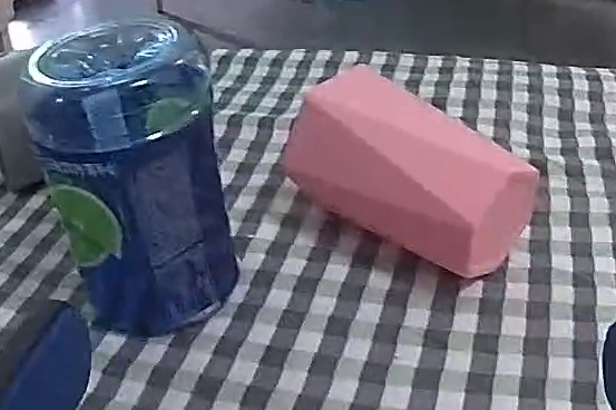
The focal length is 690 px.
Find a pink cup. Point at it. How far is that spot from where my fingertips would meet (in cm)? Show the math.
Where the fingertips would meet: pixel (355, 310), depth ~ 12.9 cm
Pink cup: pixel (412, 169), depth ~ 26.8 cm
Forward = object depth - fingertip depth = 26.8 - 12.9 = 13.9 cm
Right of the fingertips ~ 2.3 cm
Down from the fingertips ~ -1.7 cm
Total distance = sqrt(forward**2 + right**2 + down**2) = sqrt(13.9**2 + 2.3**2 + (-1.7)**2) = 14.2 cm
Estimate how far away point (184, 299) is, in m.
0.251
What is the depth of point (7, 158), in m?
0.318
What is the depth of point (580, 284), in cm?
27.0
